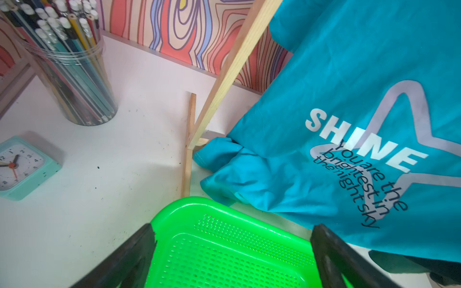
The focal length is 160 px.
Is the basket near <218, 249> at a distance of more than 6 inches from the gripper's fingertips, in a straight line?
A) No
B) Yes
B)

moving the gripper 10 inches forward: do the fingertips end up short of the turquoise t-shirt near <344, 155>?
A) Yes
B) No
B)

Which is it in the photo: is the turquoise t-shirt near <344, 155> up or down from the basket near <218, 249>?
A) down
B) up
B)

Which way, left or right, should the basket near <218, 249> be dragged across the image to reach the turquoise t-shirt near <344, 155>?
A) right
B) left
A)

